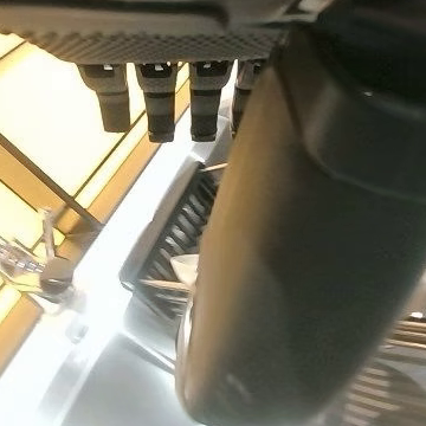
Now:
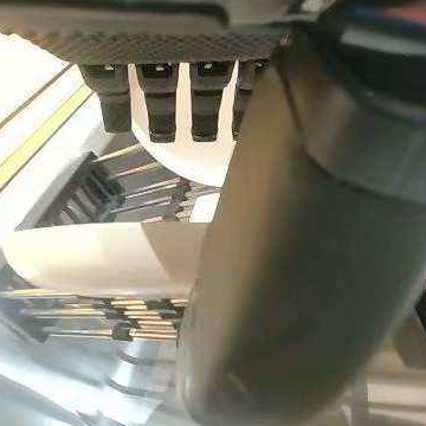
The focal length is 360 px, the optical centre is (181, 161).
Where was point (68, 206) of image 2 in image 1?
[184, 209]
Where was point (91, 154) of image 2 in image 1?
[199, 163]
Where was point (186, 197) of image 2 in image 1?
hidden
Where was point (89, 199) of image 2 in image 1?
[199, 203]
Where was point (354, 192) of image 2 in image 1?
on the gripper
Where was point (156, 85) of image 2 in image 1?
on the gripper
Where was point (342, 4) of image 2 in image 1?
on the gripper
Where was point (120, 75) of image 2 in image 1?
on the gripper
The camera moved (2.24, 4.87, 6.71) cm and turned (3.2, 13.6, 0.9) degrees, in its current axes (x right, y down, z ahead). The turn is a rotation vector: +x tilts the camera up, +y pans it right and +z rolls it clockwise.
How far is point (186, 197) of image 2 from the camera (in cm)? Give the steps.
Same point in image 1: hidden, so can't triangulate
Depth by eye ≈ 42.9 cm
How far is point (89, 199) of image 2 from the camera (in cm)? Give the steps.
Same point in image 1: (199, 203)
Lens distortion: small
With the camera's turn undone = (199, 203) rotated by (-3.2, -13.6, -0.9) degrees = (113, 225)
Disparity in y = 225 - 199 = 26 px
Pixels from centre = 225 - 161 = 64 px
Depth = (focal length · move down - pixels from centre · move ahead) / disparity = (360 · 4.87 - 64 · 6.71) / 26 = (1753.2 - 429.44) / 26 = 1323.76 / 26 = 50.9 cm
